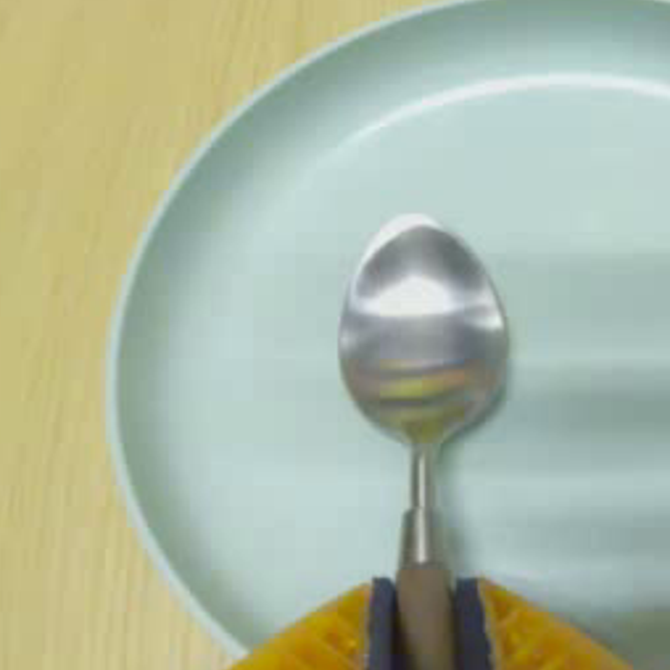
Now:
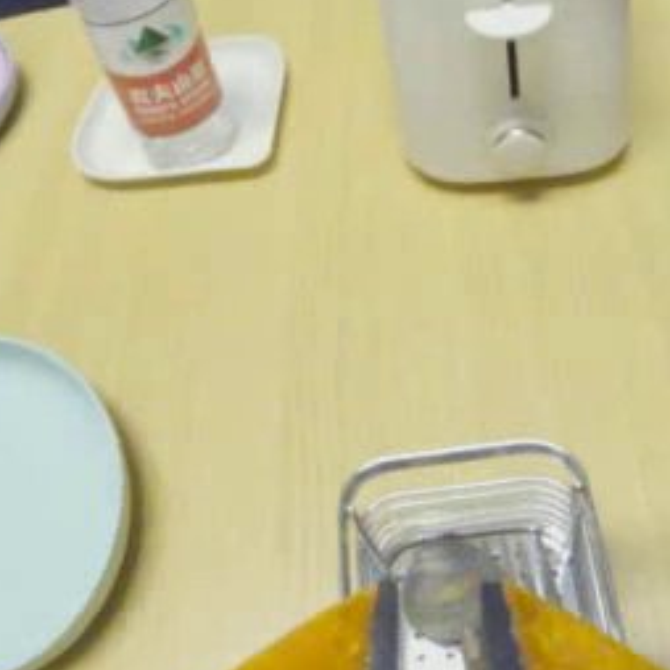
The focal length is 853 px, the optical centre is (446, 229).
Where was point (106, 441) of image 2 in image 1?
out of view
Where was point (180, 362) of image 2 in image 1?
out of view
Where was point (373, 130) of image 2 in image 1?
out of view
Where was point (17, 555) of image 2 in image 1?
out of view
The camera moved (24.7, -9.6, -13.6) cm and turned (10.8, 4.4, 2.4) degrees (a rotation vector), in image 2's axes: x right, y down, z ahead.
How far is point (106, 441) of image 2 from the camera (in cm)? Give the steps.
Same point in image 1: out of view, so can't triangulate
Depth ≈ 34.2 cm
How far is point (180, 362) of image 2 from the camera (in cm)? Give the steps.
Same point in image 1: out of view, so can't triangulate
Depth ≈ 39.6 cm
